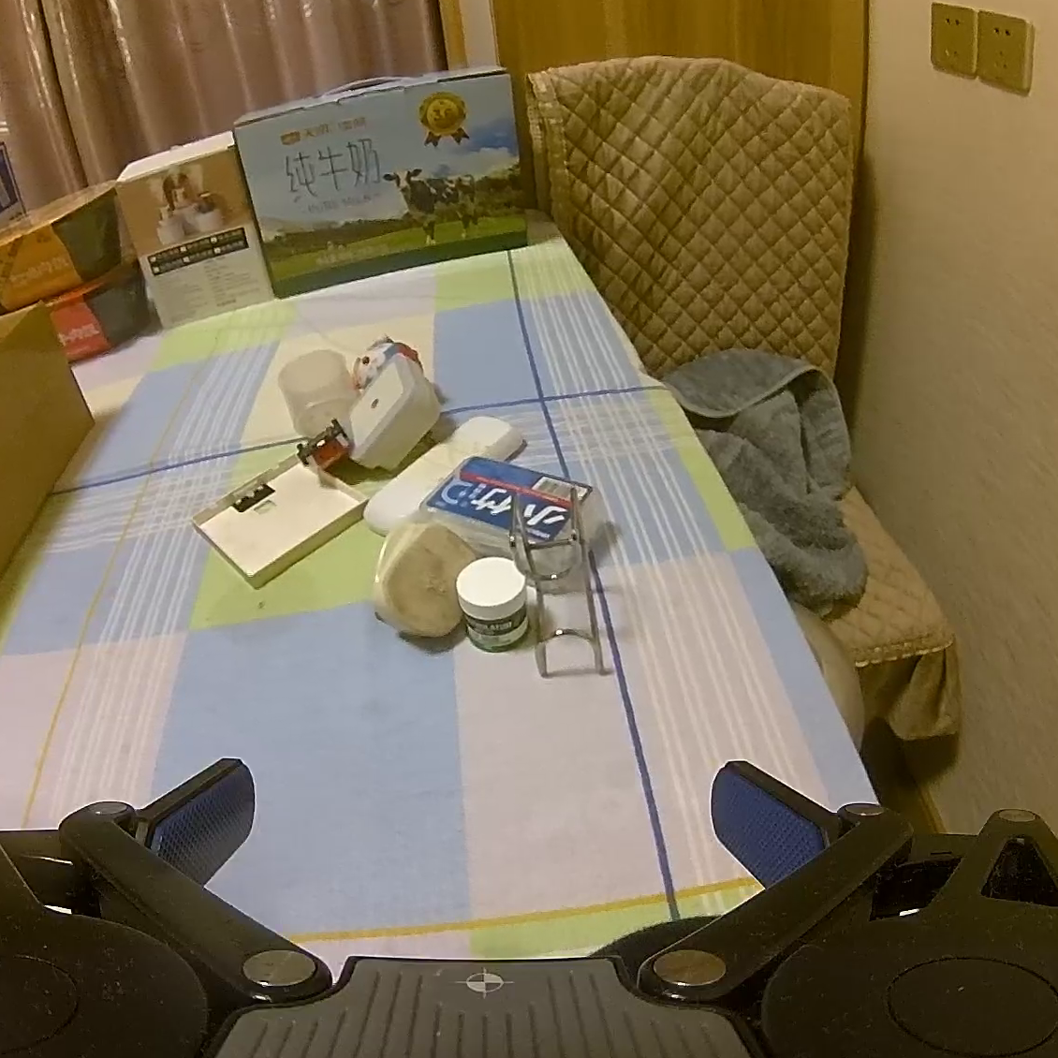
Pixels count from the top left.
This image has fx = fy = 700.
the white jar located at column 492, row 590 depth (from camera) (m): 0.312
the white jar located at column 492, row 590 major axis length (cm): 4.3
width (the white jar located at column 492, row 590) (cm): 2.9
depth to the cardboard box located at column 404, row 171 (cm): 59.8
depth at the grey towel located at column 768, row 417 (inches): 31.2
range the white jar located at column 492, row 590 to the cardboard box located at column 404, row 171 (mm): 513
